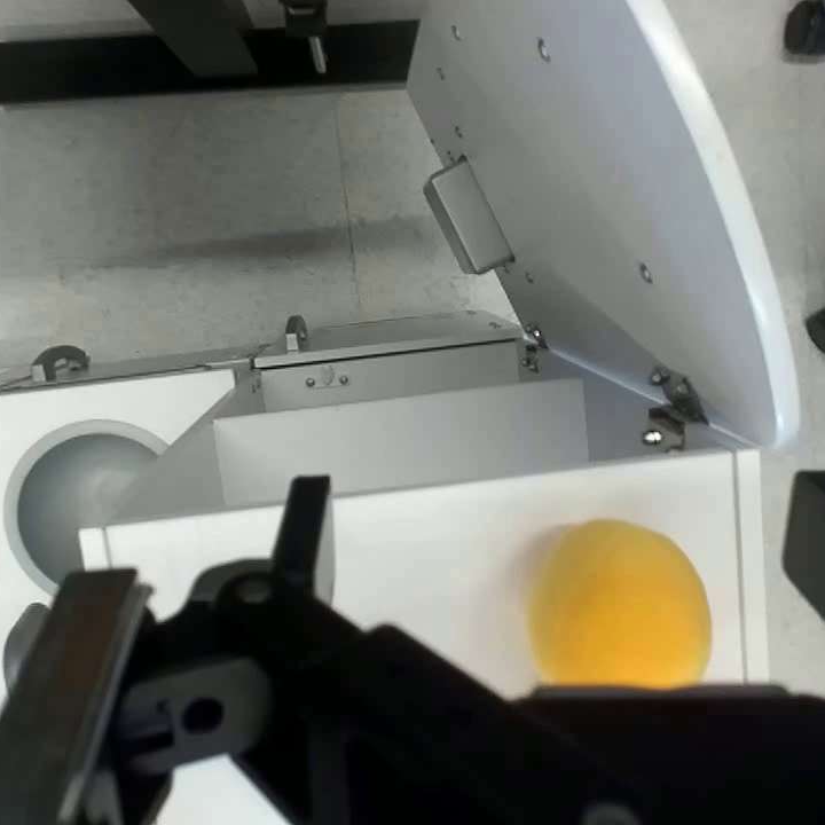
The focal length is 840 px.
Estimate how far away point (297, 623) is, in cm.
10.8
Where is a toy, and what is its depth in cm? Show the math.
Location: (619, 600)
Edges: (525, 603), (707, 603)
Size in the image = 707 − 525 = 182 px
Real size ≈ 6.1 cm
Depth = focal length × real size / size in the image = 840 × 6.1 / 182 = 28.2 cm
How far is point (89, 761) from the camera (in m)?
0.08
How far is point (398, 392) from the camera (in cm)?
77.5
